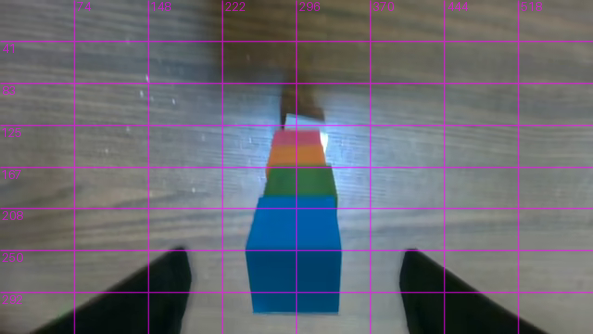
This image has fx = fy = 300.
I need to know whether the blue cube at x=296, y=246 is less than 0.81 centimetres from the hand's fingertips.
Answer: no
